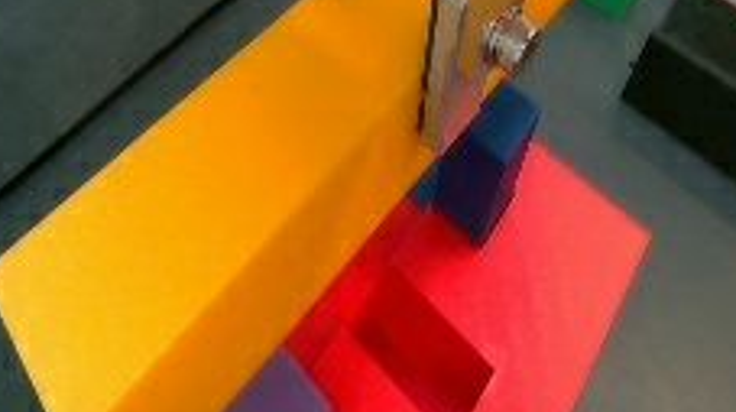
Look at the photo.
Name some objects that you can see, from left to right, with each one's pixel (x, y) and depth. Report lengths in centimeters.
1. dark blue block: [423, 193], 27.7 cm
2. dark blue block: [478, 173], 22.5 cm

